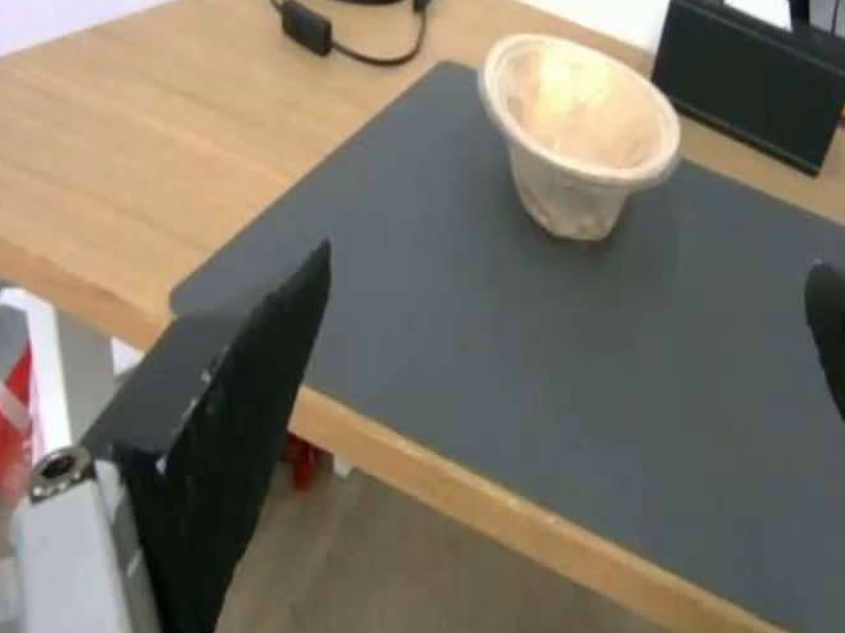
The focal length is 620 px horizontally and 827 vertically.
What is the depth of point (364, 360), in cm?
33.9
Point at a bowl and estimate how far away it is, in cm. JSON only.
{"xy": [580, 129], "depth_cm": 51.4}
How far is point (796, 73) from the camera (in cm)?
63.3
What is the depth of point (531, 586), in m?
1.296
